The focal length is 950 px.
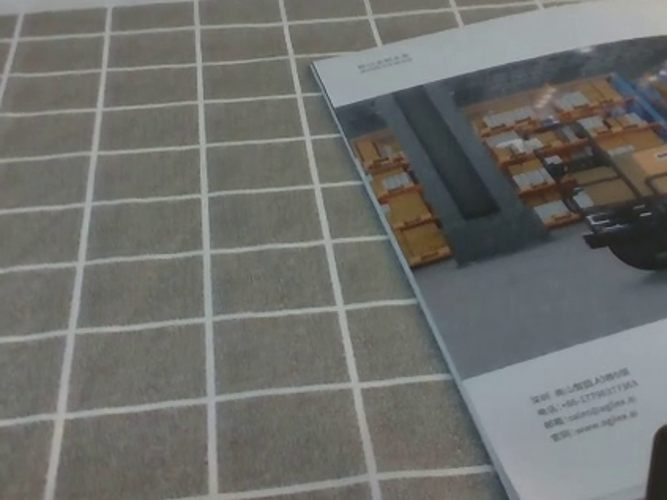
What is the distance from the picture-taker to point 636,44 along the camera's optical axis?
1.596 feet

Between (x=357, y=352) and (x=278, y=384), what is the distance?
31 millimetres

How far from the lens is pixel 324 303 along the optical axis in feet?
1.178

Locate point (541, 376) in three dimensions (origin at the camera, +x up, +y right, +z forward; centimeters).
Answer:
(-4.2, 7.0, 31.9)

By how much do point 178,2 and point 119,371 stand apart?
0.999ft

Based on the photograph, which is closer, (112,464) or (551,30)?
(112,464)

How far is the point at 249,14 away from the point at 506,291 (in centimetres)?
27.9

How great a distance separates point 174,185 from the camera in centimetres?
42.3

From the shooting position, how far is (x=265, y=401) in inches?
12.66

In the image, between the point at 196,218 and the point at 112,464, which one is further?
the point at 196,218

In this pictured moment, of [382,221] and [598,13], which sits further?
[598,13]

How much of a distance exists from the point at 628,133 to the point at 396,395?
17.9 centimetres

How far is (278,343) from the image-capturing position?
0.343 meters

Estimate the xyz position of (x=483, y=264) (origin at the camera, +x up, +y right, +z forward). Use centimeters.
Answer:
(-0.5, 5.8, 36.6)

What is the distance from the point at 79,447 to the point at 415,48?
29.0 cm

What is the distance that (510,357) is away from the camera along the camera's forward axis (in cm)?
32.7

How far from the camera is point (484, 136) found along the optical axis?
43.2 cm

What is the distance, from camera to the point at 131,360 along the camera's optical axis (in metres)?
0.338

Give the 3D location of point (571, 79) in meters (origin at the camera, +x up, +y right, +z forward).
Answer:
(0.083, 0.116, 0.462)

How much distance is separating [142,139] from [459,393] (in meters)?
0.213

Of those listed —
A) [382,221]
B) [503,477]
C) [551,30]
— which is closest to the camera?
[503,477]

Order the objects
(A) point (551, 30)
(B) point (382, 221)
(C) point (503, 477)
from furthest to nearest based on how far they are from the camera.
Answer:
(A) point (551, 30) → (B) point (382, 221) → (C) point (503, 477)

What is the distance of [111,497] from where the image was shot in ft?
0.959
